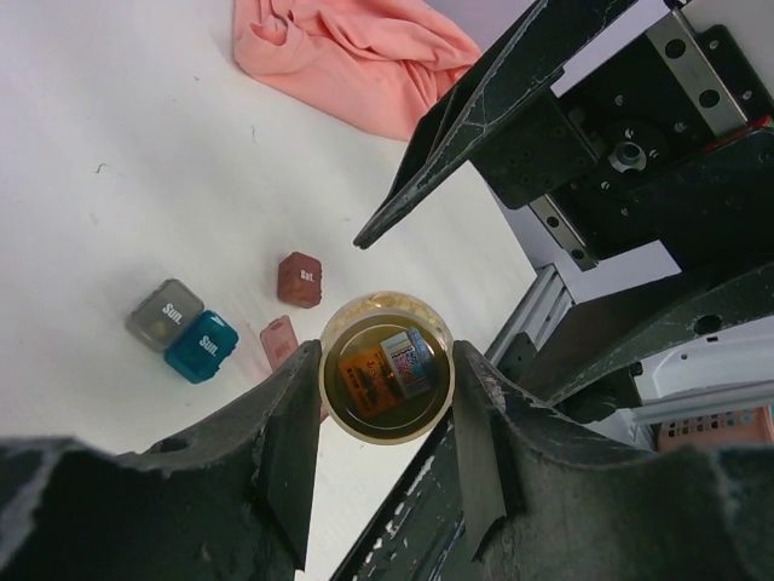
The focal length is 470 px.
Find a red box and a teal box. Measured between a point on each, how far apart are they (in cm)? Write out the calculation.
Red box: pixel (299, 281), depth ≈ 35.2 cm
Teal box: pixel (197, 356), depth ≈ 27.7 cm
Offset in the image plane ≈ 6.4 cm
Depth offset = 35.2 − 27.7 = 7.5 cm
Straight-line distance = √(offset in the image plane² + depth offset²) = √(6.4² + 7.5²) = 9.9 cm
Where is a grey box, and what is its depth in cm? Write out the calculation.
Pixel: (162, 317)
Opposite edges: (140, 340), (190, 290)
Size in the image = √((190 − 140)² + (340 − 290)²) = 71 px
True size ≈ 4.0 cm
Distance from the camera = focal length × true size / size in the image = 470 × 4.0 / 71 = 26.5 cm
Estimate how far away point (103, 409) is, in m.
0.25
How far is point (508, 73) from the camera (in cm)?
15.1
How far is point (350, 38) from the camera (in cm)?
49.9
